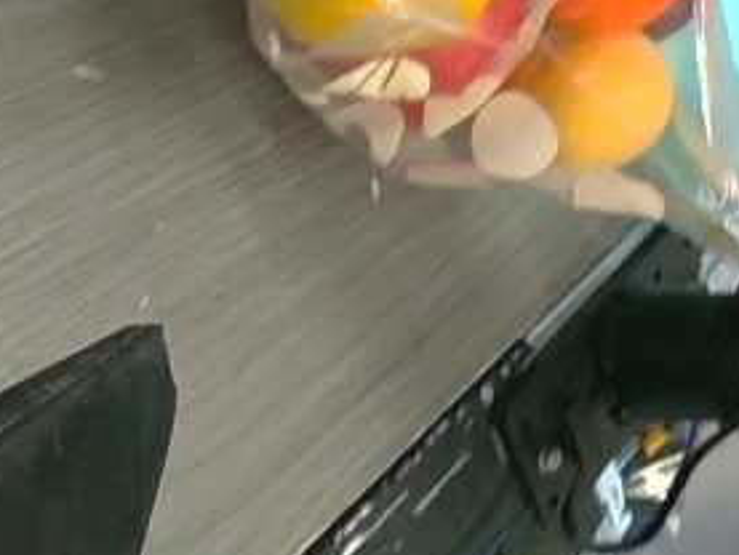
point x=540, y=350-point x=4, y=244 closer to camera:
point x=4, y=244
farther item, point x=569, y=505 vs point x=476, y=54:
point x=569, y=505
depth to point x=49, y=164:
31 cm
